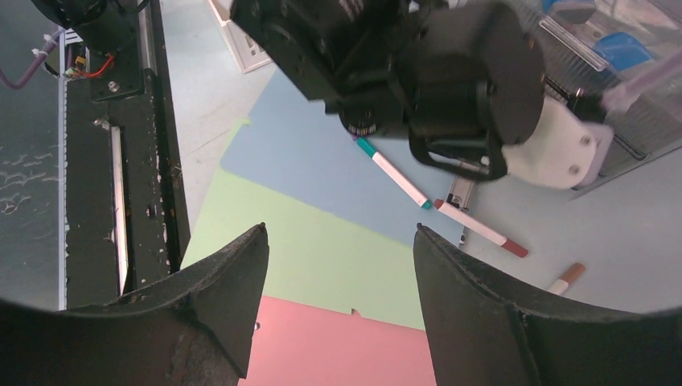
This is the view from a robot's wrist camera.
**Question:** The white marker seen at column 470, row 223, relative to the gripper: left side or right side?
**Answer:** Right.

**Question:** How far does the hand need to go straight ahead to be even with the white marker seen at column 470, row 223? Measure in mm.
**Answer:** 140 mm.

